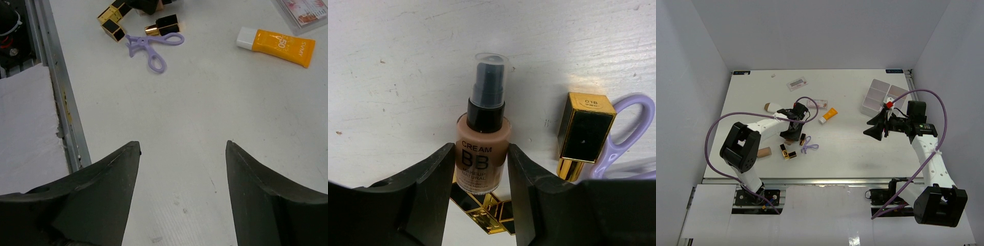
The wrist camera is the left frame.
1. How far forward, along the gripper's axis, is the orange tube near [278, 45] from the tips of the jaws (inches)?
9.4 inches
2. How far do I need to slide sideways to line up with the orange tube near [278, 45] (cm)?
Right by 13.7 centimeters
